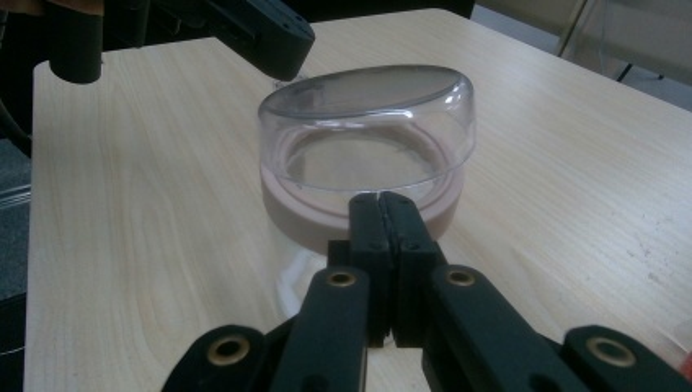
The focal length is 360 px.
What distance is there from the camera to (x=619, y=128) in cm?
35.7

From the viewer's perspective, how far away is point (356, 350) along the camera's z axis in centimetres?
5.3

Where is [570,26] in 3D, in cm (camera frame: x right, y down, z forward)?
(94.6, -70.9, 147.8)

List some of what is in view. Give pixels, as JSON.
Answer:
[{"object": "cup", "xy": [368, 139]}]

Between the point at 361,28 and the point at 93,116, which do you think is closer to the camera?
the point at 93,116

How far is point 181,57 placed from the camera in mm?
416

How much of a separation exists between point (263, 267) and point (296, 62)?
0.389 ft

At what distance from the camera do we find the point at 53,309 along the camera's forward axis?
0.185 metres

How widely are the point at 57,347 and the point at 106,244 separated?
0.210 ft

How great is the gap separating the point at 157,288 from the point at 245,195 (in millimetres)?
86

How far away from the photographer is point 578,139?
338mm

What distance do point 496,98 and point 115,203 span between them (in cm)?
37.6

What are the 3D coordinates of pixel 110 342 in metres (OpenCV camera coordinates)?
(-0.116, 0.072, 0.174)

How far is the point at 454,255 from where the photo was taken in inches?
8.89

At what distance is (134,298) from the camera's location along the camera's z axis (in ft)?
0.631

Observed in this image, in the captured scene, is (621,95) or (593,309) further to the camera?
(621,95)

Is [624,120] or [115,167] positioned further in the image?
[624,120]

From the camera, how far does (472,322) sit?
5.8 centimetres
